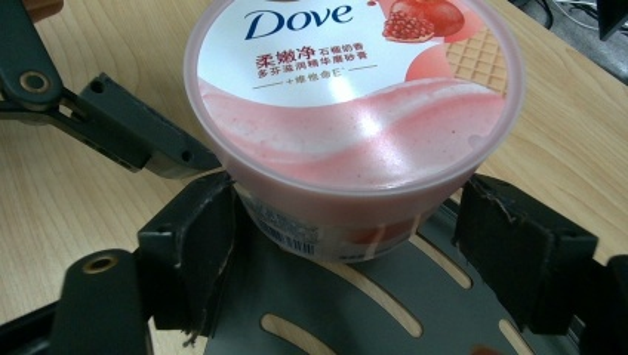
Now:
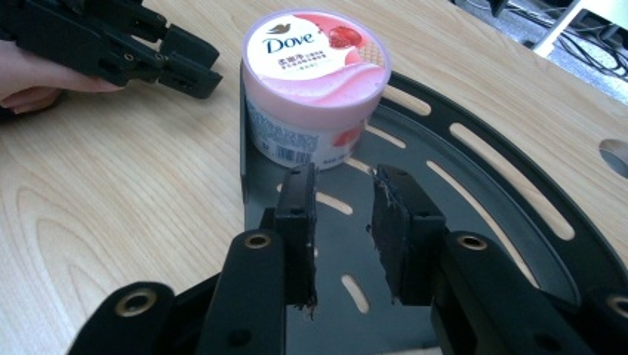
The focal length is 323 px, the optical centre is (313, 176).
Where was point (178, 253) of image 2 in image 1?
out of view
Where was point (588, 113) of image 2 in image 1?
out of view
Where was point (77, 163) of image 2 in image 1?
[13, 222]
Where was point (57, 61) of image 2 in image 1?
moved
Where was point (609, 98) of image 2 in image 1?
out of view
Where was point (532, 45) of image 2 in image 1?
out of view
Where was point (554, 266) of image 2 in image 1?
out of view
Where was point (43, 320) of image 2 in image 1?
out of view
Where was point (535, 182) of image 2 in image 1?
out of view
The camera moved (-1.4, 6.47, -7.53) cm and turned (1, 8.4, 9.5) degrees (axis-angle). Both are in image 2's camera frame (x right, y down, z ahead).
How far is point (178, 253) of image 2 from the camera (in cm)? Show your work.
In image 1: out of view, so can't triangulate
Depth by eye ≈ 19.8 cm
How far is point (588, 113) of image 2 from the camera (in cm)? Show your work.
In image 1: out of view, so can't triangulate
Depth by eye ≈ 32.9 cm
